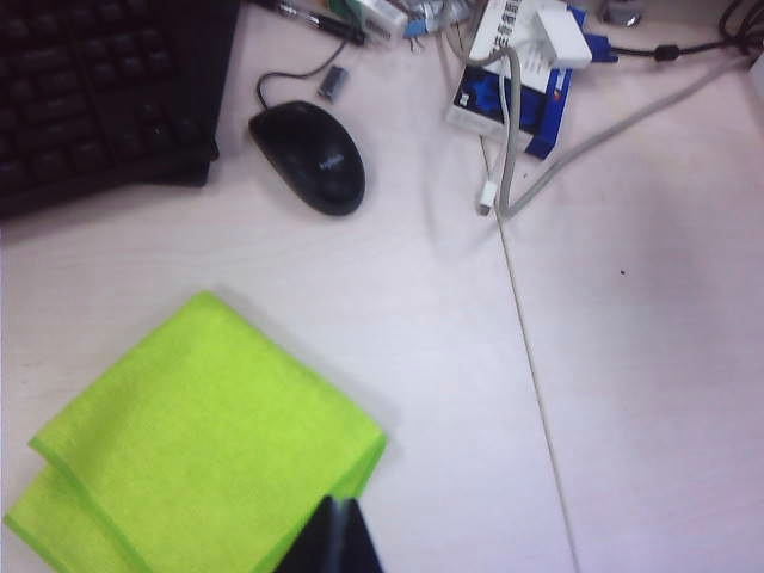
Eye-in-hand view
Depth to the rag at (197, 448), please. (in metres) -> It's about 0.322m away.
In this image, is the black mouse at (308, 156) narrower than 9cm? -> yes
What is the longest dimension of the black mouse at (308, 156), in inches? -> About 4.0in, I think.
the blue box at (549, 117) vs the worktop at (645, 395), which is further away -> The blue box lies farther out.
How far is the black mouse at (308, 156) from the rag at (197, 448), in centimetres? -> Close to 21.3cm.
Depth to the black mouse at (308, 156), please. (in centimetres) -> It's roughly 39.9cm from the lens.
